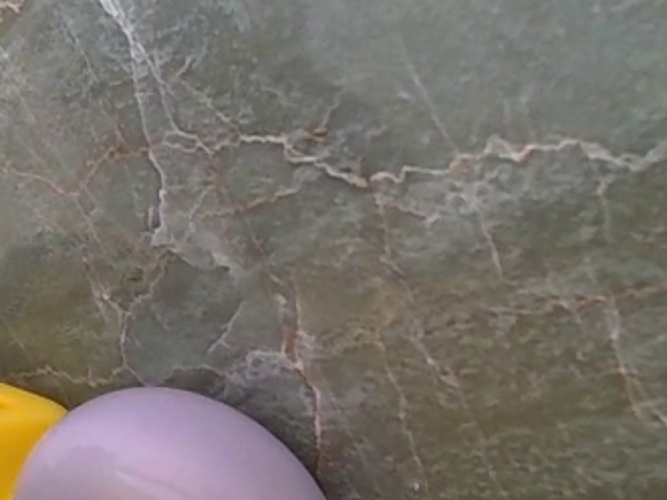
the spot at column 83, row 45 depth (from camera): 10 centimetres
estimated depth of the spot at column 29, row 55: 11 centimetres
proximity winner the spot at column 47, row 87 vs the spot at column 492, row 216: The spot at column 492, row 216
